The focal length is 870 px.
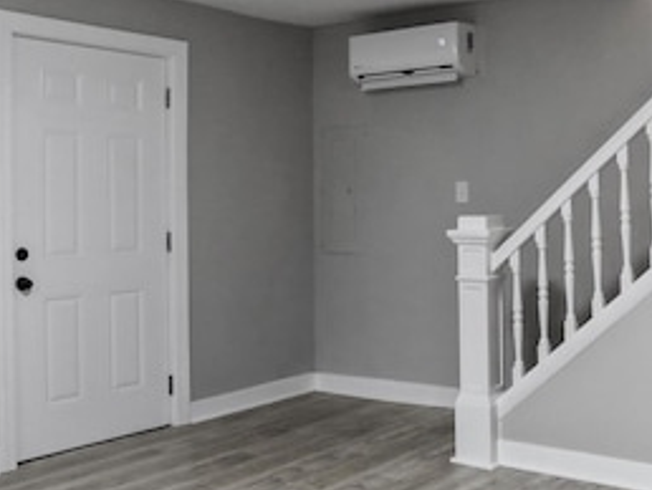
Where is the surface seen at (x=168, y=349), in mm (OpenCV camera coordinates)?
(-845, 569, 5000)

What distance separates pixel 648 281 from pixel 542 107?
1505 millimetres

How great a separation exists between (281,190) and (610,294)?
2167mm

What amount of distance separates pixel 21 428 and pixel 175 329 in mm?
950

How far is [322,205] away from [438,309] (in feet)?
3.58

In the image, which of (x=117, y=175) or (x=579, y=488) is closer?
(x=579, y=488)

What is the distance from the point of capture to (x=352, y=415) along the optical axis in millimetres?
5093

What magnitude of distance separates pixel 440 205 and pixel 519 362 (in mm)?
1383

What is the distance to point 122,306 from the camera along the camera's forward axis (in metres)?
4.80

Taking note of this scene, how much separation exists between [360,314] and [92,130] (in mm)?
1997

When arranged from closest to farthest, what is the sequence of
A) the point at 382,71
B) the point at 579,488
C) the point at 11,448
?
the point at 579,488 → the point at 11,448 → the point at 382,71

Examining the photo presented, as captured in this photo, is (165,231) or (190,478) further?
(165,231)

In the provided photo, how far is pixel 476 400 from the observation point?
4.04 metres

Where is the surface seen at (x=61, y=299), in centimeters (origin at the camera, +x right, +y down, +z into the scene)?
(-128, 26, 455)

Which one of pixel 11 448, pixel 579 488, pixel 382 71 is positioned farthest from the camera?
pixel 382 71

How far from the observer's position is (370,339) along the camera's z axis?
5.55 meters

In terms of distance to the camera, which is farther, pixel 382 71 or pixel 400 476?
pixel 382 71

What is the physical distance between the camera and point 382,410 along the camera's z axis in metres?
5.20

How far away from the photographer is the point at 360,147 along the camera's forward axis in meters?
5.53

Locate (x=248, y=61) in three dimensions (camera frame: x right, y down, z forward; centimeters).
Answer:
(-45, -112, 536)

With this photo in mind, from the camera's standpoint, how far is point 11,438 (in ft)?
14.2

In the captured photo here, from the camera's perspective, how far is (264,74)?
5.45m

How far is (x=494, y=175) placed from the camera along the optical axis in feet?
16.2
